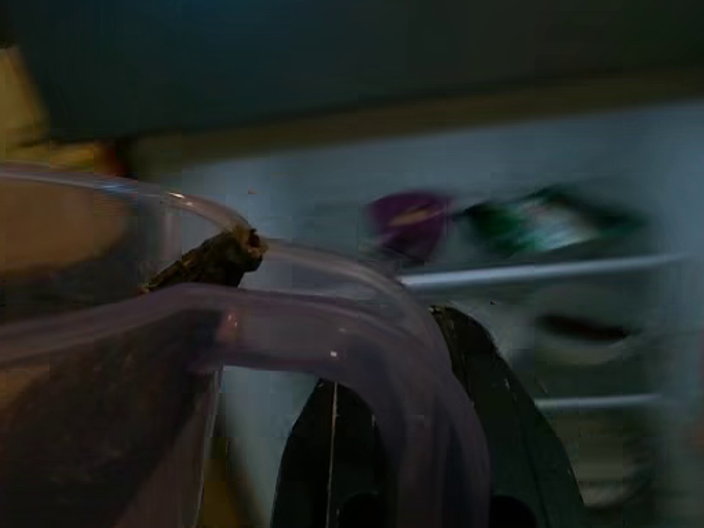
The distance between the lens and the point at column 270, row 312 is 6 centimetres.
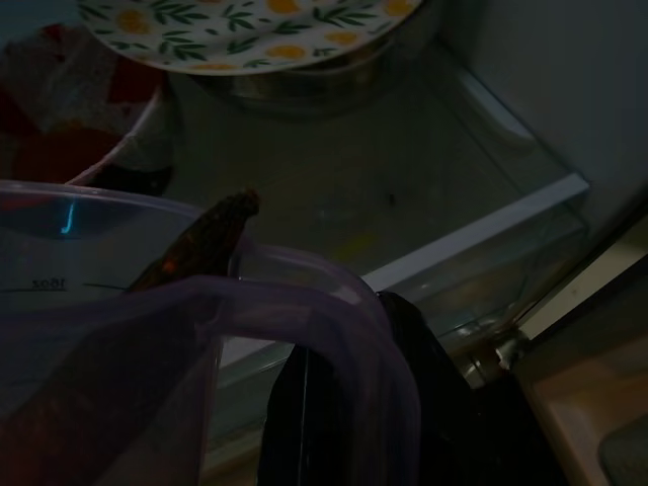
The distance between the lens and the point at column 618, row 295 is 24 centimetres.
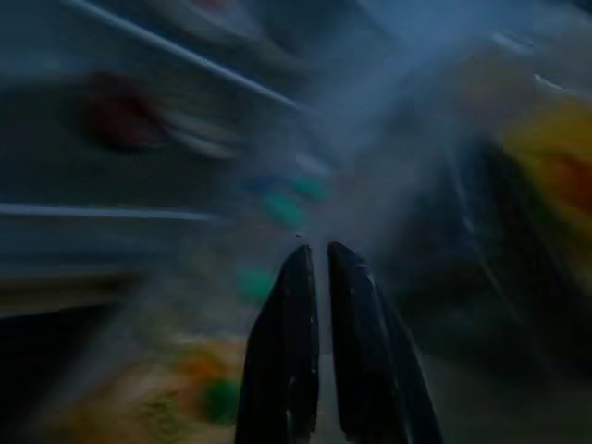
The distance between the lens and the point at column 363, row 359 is 7 centimetres.
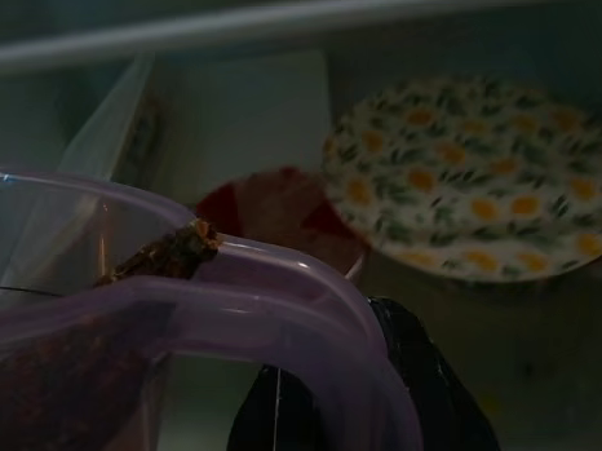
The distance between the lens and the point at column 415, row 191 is 32 centimetres.
